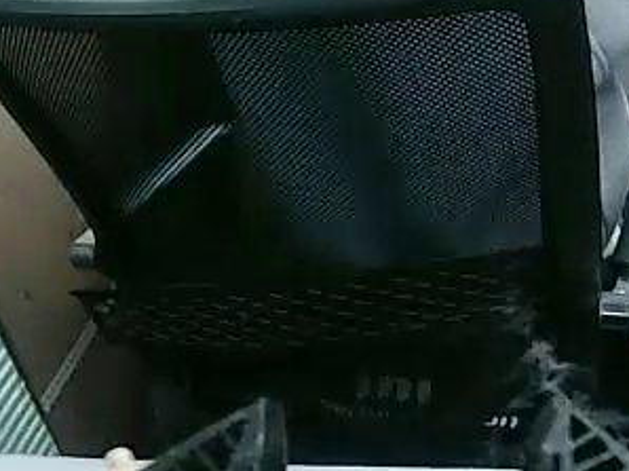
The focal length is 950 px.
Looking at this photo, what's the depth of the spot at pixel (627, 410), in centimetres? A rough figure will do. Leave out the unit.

80

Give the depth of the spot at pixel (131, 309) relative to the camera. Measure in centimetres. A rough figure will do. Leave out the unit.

84

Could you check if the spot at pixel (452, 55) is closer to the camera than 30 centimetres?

No

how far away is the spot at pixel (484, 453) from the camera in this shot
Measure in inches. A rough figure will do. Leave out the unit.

32

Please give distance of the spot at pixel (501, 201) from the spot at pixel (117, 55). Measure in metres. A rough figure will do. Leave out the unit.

0.28

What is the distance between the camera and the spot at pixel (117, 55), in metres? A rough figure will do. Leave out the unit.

0.63

